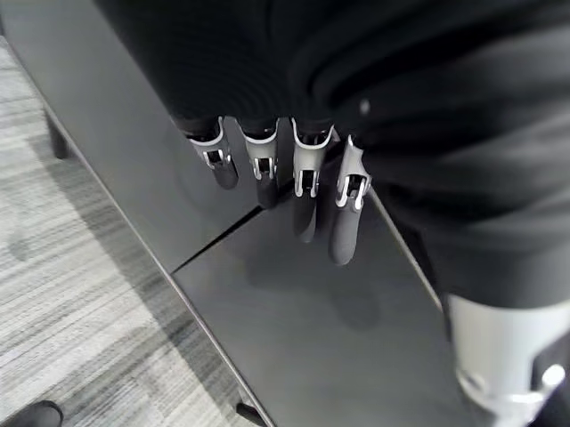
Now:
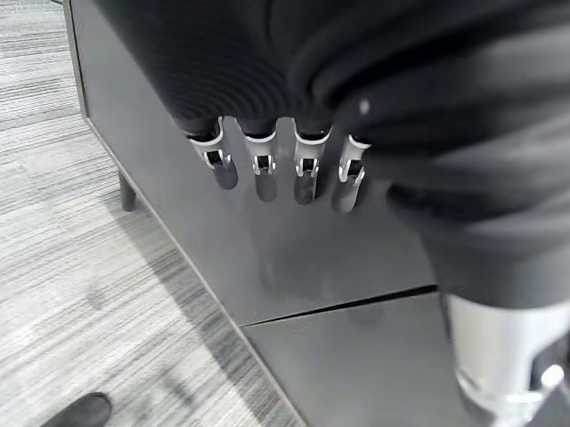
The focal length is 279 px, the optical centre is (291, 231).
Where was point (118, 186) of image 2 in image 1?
[47, 131]
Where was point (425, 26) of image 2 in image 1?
on the gripper
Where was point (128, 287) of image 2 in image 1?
[58, 240]
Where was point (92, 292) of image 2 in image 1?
[14, 242]
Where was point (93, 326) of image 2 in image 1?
[16, 278]
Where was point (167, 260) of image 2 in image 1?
[104, 215]
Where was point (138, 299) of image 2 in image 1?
[69, 253]
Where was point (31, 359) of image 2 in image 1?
out of view
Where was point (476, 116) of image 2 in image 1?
on the gripper
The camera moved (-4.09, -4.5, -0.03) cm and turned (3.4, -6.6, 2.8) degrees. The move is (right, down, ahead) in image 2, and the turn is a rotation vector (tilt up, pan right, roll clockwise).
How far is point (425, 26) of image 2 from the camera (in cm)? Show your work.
In image 1: it moves with the camera, so can't triangulate
Depth by eye ≈ 4.4 cm
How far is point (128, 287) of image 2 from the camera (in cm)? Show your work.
In image 1: (58, 240)
Lens distortion: small
Corrected for the turn = (58, 240) rotated by (-3.4, 6.6, -2.8) degrees = (108, 265)
Parallax in y = 265 − 287 = -22 px
Pixels from centre = 265 − 231 = 34 px
Depth = (focal length × move down − pixels from centre × move ahead) ÷ parallax = (279 × (-4.5) − 34 × (-0.03)) ÷ (-22) = (-1255.5 − (-1.02)) ÷ (-22) = -1254.48 ÷ (-22) = 57.0 cm
